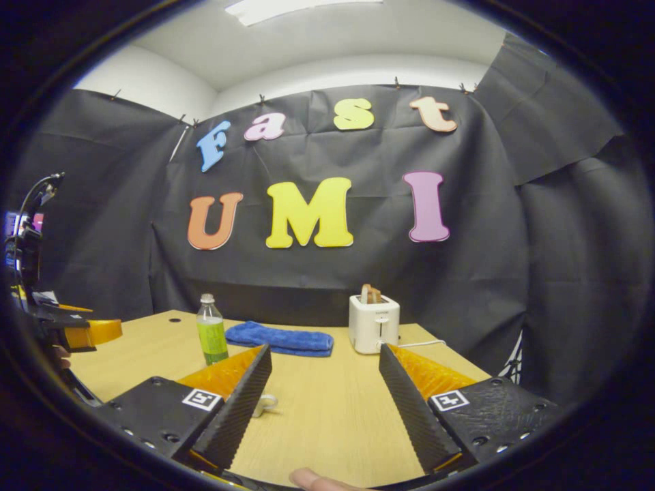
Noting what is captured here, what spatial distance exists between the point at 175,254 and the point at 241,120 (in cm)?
95.3

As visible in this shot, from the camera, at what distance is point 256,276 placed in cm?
84.5

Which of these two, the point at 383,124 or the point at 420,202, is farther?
the point at 383,124

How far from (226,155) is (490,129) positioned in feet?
4.40

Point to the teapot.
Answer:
(265, 403)

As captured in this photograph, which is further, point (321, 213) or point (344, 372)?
point (321, 213)

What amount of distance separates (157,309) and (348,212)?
112.8 centimetres

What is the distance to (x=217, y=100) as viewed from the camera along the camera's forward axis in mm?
1243

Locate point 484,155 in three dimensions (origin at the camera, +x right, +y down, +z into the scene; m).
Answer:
(0.658, -0.437, 0.659)

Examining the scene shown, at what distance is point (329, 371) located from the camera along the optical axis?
0.45 m

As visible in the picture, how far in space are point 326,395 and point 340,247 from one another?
57.9 centimetres

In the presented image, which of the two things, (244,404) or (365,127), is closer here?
(244,404)

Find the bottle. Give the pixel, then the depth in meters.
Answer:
(211,338), 0.372 meters

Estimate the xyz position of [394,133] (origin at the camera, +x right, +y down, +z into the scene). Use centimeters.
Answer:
(29.8, -57.0, 82.0)

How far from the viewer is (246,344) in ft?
1.90

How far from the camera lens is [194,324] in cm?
70.7

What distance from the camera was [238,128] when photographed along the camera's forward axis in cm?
102.3

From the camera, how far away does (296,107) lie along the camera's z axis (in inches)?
38.32

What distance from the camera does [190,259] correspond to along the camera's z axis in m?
0.90
